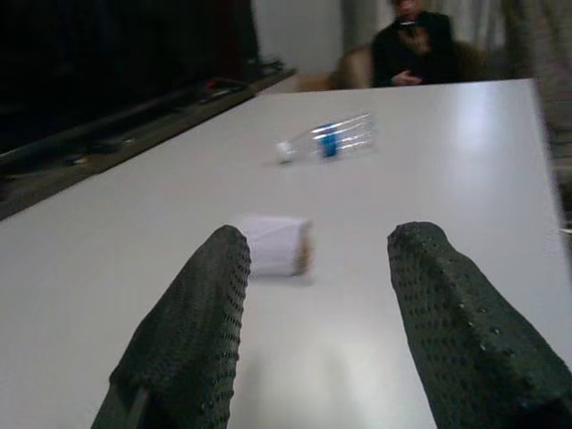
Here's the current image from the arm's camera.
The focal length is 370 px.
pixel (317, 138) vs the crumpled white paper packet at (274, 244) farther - pixel (317, 138)
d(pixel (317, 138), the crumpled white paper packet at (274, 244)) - 10.8 inches
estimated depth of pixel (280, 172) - 21.2 inches
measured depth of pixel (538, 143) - 19.3 inches
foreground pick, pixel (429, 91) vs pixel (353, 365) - pixel (353, 365)
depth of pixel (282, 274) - 12.6 inches
